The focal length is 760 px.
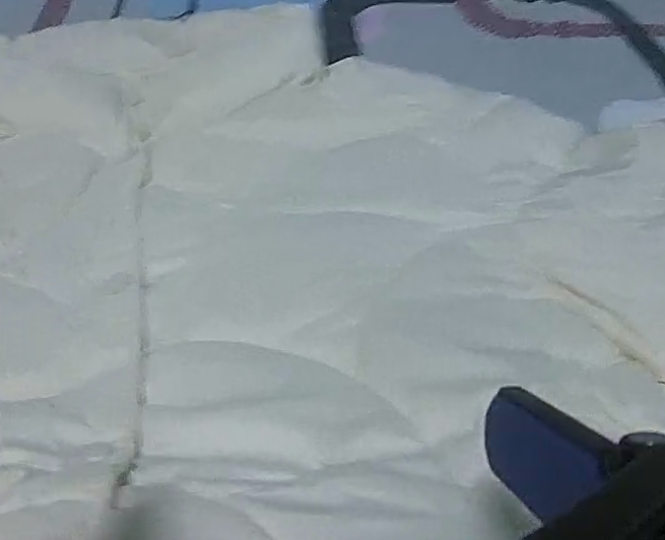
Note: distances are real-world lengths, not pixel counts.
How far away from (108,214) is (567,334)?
0.210 meters

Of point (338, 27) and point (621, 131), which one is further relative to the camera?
point (338, 27)

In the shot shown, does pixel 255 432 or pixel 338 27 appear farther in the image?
pixel 338 27

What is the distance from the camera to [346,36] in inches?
20.52

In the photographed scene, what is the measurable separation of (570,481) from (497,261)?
0.213 meters

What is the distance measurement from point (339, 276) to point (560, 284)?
0.093 metres

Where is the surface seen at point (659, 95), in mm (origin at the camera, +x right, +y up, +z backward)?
(221, 112, -467)

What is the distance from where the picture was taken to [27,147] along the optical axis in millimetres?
378

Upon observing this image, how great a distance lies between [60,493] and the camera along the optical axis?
21.7cm

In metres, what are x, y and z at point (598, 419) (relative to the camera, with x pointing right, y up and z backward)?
(0.094, -0.053, -0.252)

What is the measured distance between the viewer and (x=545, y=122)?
0.399 m

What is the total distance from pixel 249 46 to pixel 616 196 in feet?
0.724

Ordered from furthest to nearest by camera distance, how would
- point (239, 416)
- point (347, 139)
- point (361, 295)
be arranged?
point (347, 139), point (361, 295), point (239, 416)

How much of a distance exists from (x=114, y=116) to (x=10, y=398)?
19.1 centimetres

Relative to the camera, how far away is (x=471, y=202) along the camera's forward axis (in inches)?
13.75

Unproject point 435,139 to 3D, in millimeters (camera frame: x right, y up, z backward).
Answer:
(53, 66, -386)

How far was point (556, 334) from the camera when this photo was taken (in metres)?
0.288

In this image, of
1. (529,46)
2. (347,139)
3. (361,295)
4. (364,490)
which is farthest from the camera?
(529,46)

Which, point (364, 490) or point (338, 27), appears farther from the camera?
point (338, 27)

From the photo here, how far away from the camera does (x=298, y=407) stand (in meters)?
0.257

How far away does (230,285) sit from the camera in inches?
12.21

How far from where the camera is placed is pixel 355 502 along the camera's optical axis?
0.710ft

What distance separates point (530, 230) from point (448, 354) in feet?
0.282
